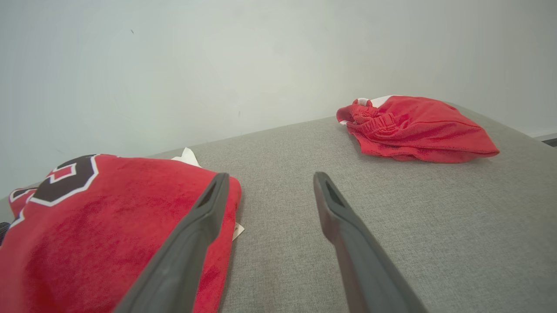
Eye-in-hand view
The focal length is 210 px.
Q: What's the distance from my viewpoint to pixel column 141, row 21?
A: Pixel column 141, row 21 sits about 0.456 metres away.
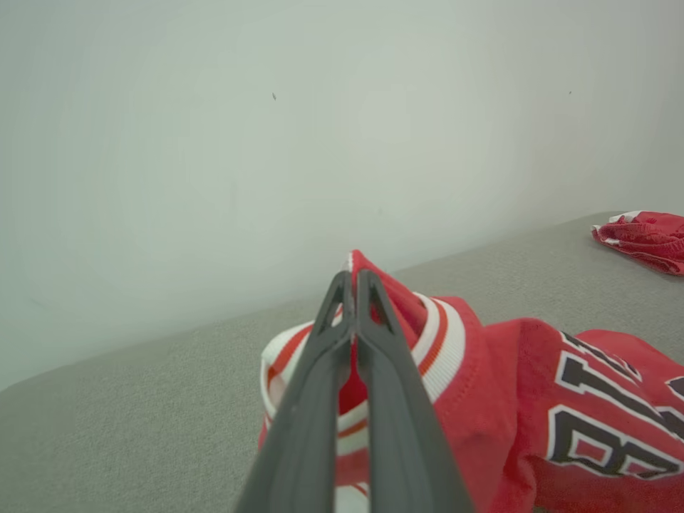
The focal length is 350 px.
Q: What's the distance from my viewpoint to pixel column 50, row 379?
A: Pixel column 50, row 379 sits about 0.393 metres away.
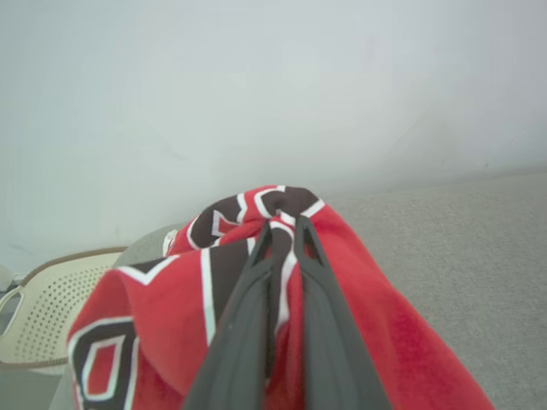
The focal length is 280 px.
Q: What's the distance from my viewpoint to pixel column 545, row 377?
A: Pixel column 545, row 377 sits about 0.176 metres away.
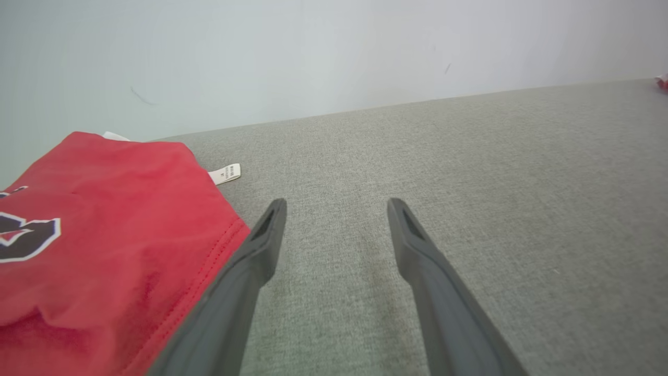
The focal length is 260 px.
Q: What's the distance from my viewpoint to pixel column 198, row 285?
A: Pixel column 198, row 285 sits about 0.118 metres away.
